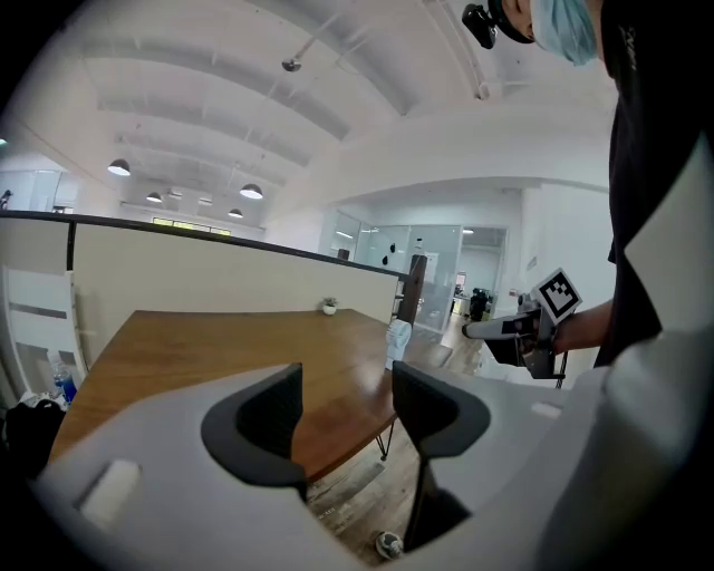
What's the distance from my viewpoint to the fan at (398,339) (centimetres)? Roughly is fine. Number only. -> 40
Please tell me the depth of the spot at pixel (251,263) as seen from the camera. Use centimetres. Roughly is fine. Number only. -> 58
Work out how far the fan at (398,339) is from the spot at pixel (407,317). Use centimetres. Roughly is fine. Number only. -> 154
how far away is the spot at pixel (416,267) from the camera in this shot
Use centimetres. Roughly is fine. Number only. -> 183
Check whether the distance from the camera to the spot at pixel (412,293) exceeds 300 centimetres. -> no
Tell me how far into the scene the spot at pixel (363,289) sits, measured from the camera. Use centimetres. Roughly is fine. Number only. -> 106
